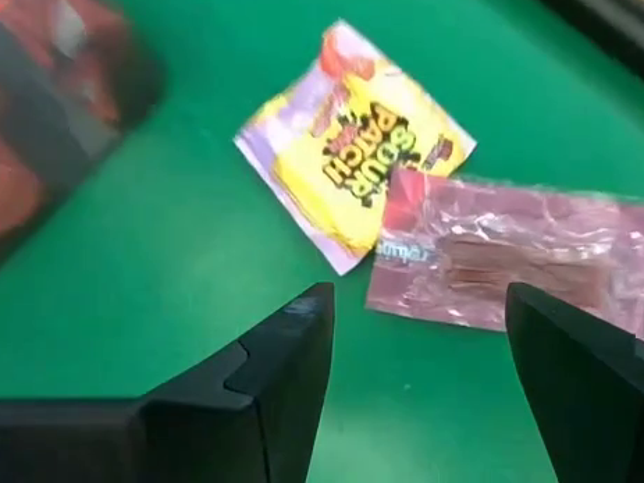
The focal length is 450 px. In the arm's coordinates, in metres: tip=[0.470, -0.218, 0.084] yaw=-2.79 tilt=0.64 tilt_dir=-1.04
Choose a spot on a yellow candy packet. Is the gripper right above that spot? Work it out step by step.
Yellow candy packet: pixel (355, 123)
Going straight down, the gripper lands at: (440, 328)
Error right in the picture ≈ -0.033 m
Error up in the picture ≈ 0.084 m
Picture right, in the arm's axes = (cos(yaw), sin(yaw)) = (cos(-2.79), sin(-2.79)) = (-0.939, -0.344)
Picture up, in the arm's axes = (-sin(yaw), cos(yaw)) = (0.344, -0.939)
Move = error right · picture right + error up · picture up = -0.033 · (-0.939, -0.344) + 0.084 · (0.344, -0.939) = (0.060, -0.068) m
Goal = tip + move = (0.470, -0.218) + (0.060, -0.068) = (0.530, -0.286) m
Length of the move = √(0.060² + (-0.068)²) = 0.091 m
Lined up (within 0.02 m)? 0.091 ≥ 0.02, so no
